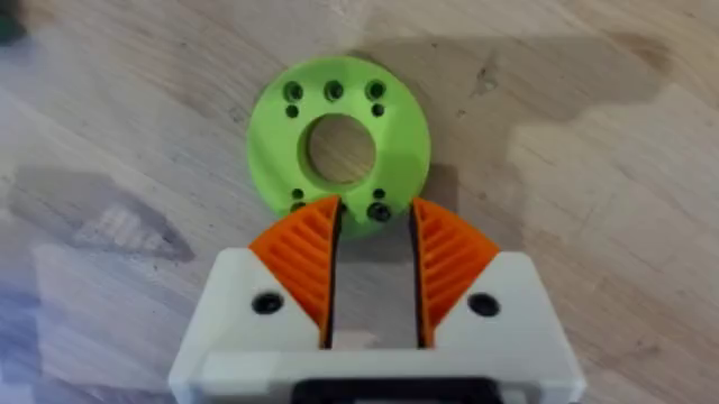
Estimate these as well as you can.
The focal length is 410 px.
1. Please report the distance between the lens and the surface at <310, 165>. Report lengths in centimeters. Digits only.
21.4
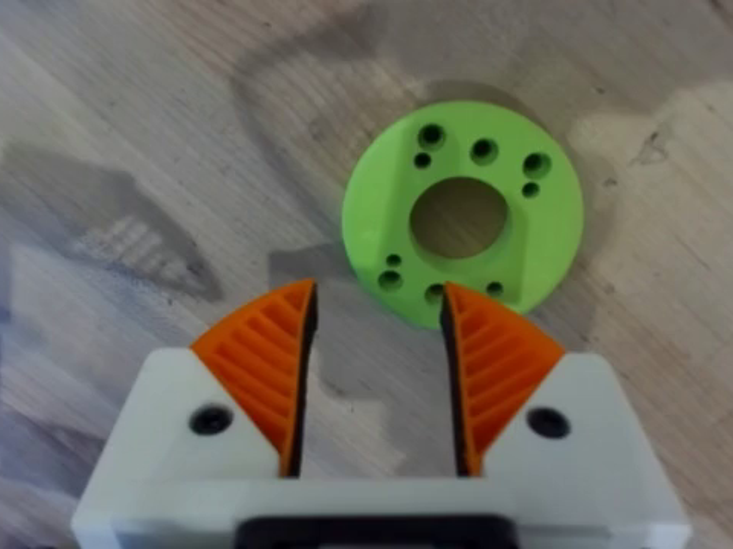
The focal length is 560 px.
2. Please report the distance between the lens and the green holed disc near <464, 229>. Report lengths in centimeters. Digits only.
22.7
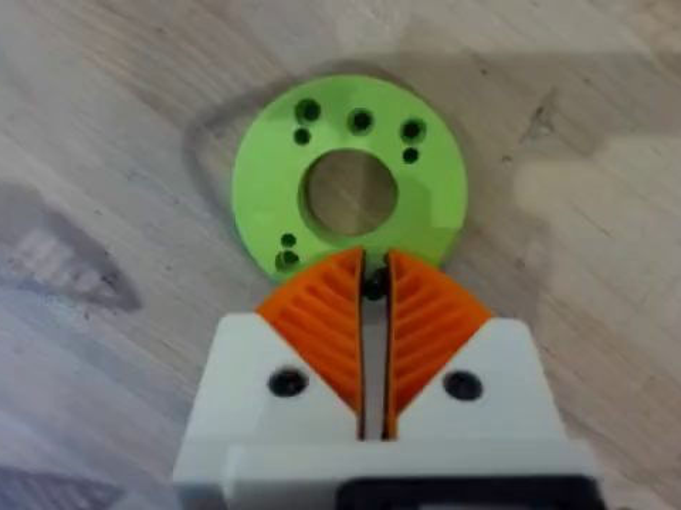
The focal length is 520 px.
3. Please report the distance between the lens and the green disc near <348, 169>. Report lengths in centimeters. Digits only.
21.1
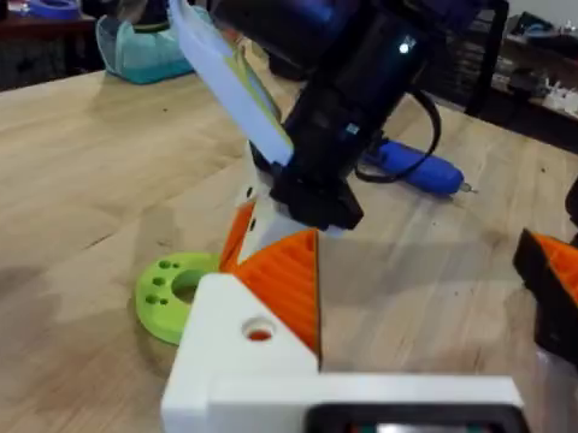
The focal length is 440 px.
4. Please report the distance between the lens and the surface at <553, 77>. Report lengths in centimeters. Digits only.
199.9
